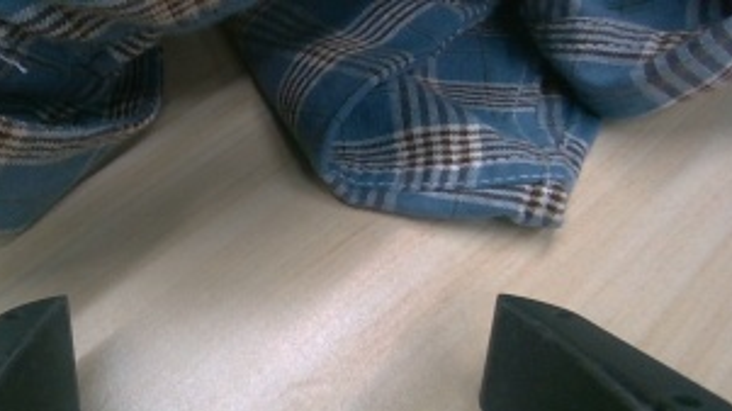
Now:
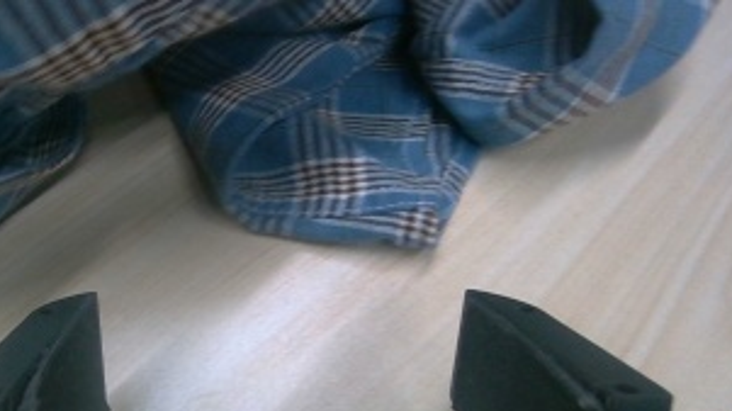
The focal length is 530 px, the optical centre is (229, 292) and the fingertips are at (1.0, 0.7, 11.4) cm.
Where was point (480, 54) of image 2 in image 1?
[609, 13]
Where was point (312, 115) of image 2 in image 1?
[413, 80]
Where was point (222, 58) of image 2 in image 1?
[313, 17]
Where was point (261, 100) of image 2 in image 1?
[362, 60]
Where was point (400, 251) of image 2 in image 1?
[516, 230]
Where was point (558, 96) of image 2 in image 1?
[711, 55]
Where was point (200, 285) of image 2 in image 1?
[294, 261]
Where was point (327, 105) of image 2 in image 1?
[424, 72]
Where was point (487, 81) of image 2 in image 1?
[618, 42]
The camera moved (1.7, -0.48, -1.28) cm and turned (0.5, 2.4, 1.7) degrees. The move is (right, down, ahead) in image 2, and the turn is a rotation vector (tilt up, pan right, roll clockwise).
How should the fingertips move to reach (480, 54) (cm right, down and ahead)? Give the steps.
Match in image 1: (609, 13)
Lens distortion: small
Without the rotation = (609, 13) rotated by (-0.5, -2.4, -1.7) degrees = (567, 16)
Shift in x = 567 - 480 = 87 px
Pixels from centre = 567 - 229 = 338 px
Depth = (focal length × move right - pixels from centre × move ahead) / shift = (530 × 1.7 - 338 × (-1.28)) / 87 = (901 - (-432.64)) / 87 = 1333.64 / 87 = 15.3 cm
Right of the camera = (x - centre x) × depth / focal length = (480 - 229) × 15.3 / 530 = 7.2 cm
Down from the camera = (y - centre y) × depth / focal length = (54 - 292) × 15.3 / 530 = -6.9 cm
Offset = (right, down, depth) - fingertips = (7.2, -6.9, 15.3) - (1.0, 0.7, 11.4) = (6.2, -7.6, 3.9) cm
Between the fingers? no
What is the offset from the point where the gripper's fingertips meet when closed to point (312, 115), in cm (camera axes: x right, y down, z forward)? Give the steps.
Match in image 1: (413, 80)
Lens distortion: small
Without the rotation = (413, 80) rotated by (-0.5, -2.4, -1.7) degrees = (382, 83)
Shift in x = 382 - 312 = 70 px
Pixels from centre = 382 - 229 = 153 px
Depth = (focal length × move right - pixels from centre × move ahead) / shift = (530 × 1.7 - 153 × (-1.28)) / 70 = (901 - (-195.84)) / 70 = 1096.84 / 70 = 15.7 cm
Right of the camera = (x - centre x) × depth / focal length = (312 - 229) × 15.7 / 530 = 2.5 cm
Down from the camera = (y - centre y) × depth / focal length = (115 - 292) × 15.7 / 530 = -5.2 cm
Offset = (right, down, depth) - fingertips = (2.5, -5.2, 15.7) - (1.0, 0.7, 11.4) = (1.5, -5.9, 4.3) cm
Between the fingers? no
